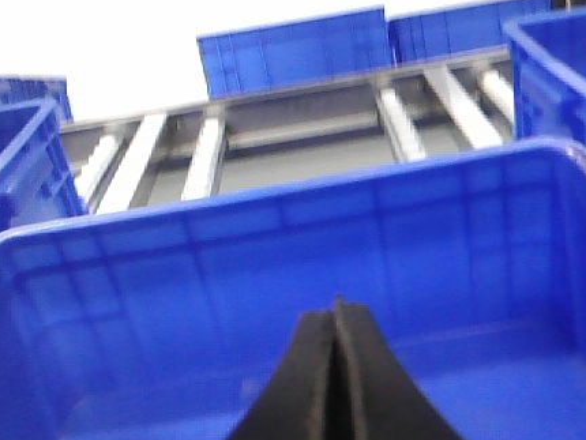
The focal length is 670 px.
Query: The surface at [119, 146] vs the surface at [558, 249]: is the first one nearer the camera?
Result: no
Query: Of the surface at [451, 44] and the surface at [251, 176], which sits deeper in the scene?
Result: It would be the surface at [451, 44].
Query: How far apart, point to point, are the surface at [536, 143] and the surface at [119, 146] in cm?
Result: Estimated: 80.9 cm.
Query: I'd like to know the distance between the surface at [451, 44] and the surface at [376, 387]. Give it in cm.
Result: Estimated: 187.0 cm.
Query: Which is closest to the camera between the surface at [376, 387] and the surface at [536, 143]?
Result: It looks like the surface at [376, 387] is nearer.
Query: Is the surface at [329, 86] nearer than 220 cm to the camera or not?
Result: yes
